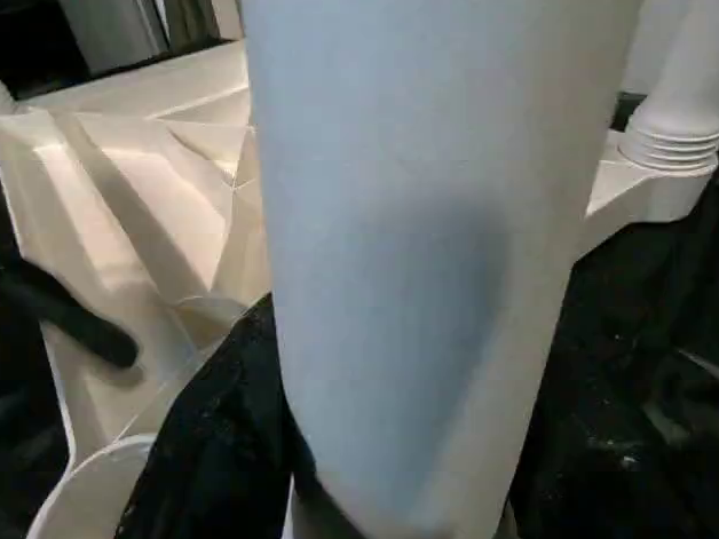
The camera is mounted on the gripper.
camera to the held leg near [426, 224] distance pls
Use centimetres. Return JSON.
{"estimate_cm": 4.9}
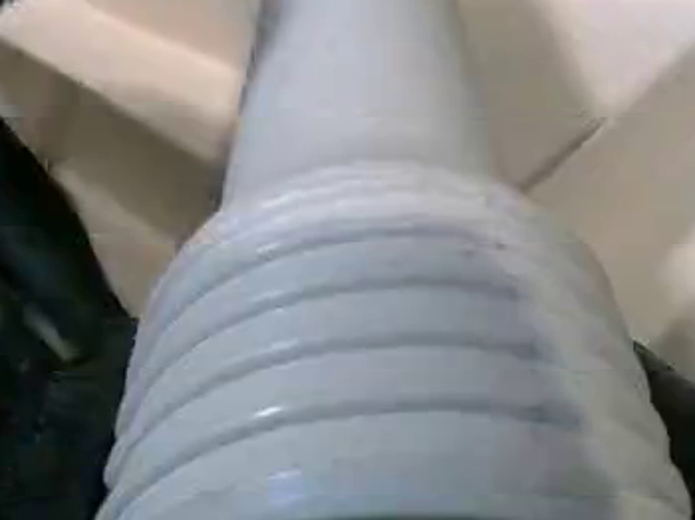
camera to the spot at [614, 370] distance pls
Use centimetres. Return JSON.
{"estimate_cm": 7.0}
